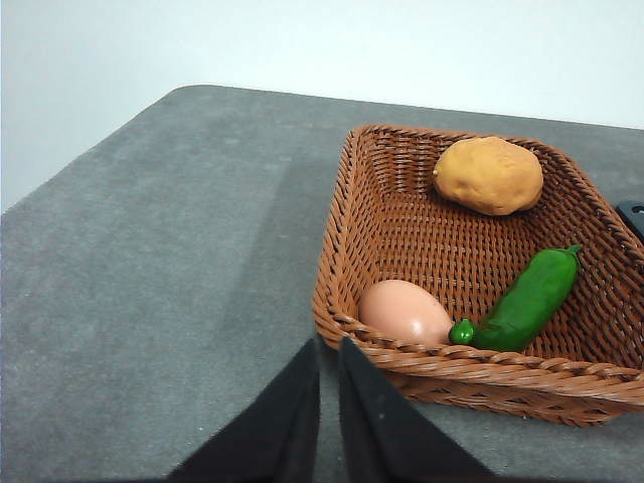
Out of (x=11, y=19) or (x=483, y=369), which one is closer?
(x=483, y=369)

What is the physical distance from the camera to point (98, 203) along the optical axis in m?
0.396

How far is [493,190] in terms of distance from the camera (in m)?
0.370

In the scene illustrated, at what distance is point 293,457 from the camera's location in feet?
0.279

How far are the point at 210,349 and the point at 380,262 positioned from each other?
13.6 centimetres

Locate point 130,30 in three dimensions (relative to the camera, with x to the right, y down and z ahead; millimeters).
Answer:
(-291, -309, 672)

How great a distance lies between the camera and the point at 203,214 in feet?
1.296

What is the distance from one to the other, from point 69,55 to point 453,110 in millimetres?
589

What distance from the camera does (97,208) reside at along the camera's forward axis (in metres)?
0.389

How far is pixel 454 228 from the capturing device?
387mm

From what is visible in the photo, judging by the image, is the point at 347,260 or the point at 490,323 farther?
the point at 347,260

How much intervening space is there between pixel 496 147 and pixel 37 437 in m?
0.361

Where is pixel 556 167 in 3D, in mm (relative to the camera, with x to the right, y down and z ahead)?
(195, -64, 394)

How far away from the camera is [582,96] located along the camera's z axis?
681mm

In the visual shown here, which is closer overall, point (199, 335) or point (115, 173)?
point (199, 335)

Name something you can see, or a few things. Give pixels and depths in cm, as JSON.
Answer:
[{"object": "wicker basket", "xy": [347, 201], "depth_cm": 30.4}, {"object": "orange-yellow oval fruit", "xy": [488, 176], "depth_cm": 36.6}, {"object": "egg", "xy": [403, 313], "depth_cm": 23.9}, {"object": "green pepper", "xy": [528, 300], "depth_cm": 26.9}]

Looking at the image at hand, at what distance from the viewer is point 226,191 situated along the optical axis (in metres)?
0.433

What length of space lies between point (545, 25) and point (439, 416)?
1.962 ft
